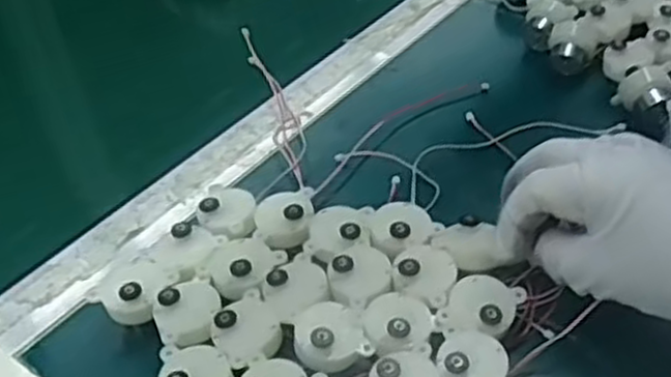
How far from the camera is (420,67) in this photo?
57.0cm

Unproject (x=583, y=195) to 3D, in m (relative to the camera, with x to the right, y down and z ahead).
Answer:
(0.112, 0.003, 0.355)

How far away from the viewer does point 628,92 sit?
49.9 centimetres

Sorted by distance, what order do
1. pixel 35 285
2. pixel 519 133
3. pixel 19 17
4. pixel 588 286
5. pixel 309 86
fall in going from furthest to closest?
pixel 19 17 > pixel 309 86 > pixel 519 133 > pixel 35 285 > pixel 588 286

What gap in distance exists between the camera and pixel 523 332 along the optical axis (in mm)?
393

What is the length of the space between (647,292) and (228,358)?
19.2 cm

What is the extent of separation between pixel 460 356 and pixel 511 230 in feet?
0.225

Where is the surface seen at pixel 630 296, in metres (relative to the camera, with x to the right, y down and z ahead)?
(0.134, 0.049, 0.355)

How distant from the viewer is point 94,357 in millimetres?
408

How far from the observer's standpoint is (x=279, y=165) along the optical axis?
49.9 centimetres

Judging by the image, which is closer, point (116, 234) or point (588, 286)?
point (588, 286)

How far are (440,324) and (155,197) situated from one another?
0.201 metres

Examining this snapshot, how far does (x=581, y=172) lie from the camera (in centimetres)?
35.8

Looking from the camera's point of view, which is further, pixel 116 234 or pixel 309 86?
pixel 309 86

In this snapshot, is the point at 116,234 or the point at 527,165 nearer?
the point at 527,165

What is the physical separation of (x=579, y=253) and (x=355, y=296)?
10.8 centimetres

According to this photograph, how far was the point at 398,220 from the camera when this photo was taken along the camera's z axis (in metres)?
0.417

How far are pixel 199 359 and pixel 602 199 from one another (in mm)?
195

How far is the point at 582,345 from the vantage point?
391mm

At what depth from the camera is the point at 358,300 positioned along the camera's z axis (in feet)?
1.266

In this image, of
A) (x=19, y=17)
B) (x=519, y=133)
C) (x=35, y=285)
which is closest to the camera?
(x=35, y=285)

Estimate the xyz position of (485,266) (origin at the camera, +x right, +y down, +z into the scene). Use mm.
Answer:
(75, 39, 395)

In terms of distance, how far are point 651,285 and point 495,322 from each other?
0.236ft
